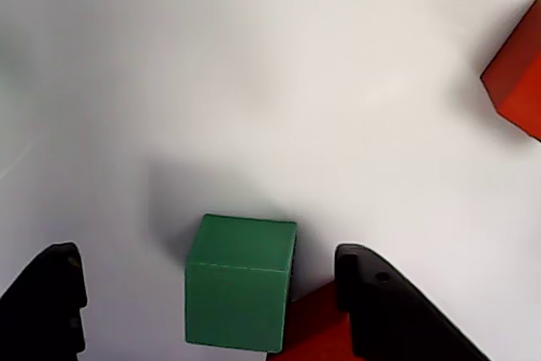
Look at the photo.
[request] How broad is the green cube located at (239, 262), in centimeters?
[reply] 2.1 centimetres
